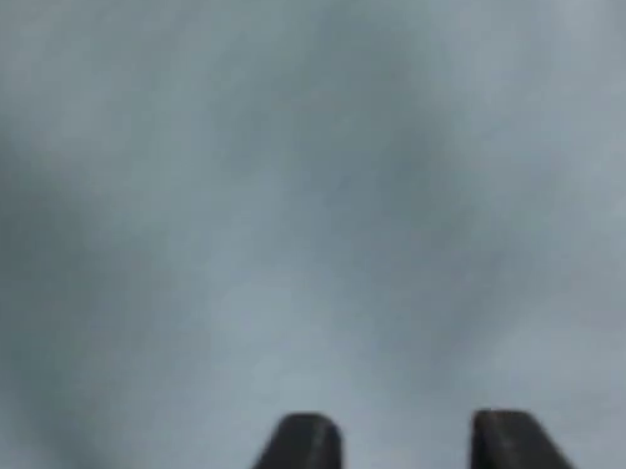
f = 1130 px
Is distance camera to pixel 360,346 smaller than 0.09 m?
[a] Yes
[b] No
b
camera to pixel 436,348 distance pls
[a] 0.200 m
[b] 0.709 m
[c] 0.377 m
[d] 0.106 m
a
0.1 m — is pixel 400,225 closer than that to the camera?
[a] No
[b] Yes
a
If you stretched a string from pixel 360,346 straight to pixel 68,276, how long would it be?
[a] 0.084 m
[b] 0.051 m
b
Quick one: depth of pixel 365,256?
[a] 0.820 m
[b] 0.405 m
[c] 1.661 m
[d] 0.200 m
d
